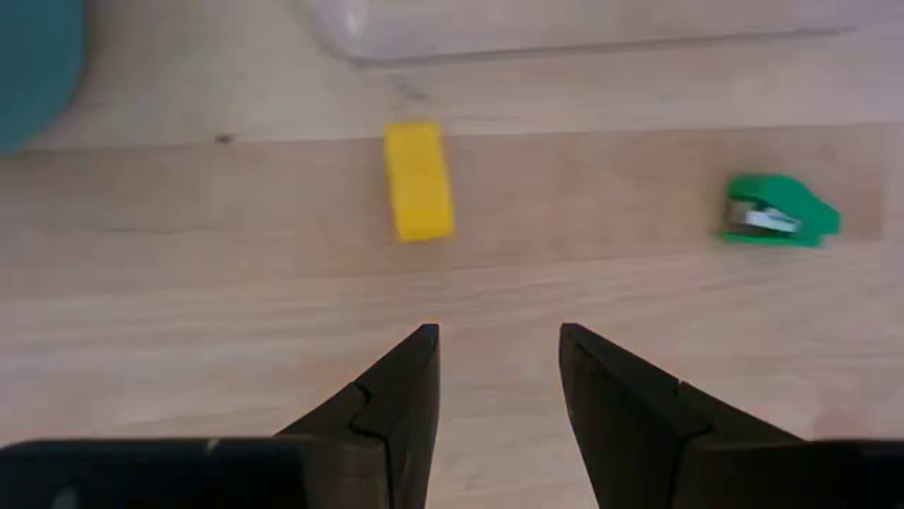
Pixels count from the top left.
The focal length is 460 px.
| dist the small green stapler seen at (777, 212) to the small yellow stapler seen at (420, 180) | 13.5 centimeters |
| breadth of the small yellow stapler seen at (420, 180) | 1.8 centimeters |
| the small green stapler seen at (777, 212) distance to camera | 16.9 centimeters |
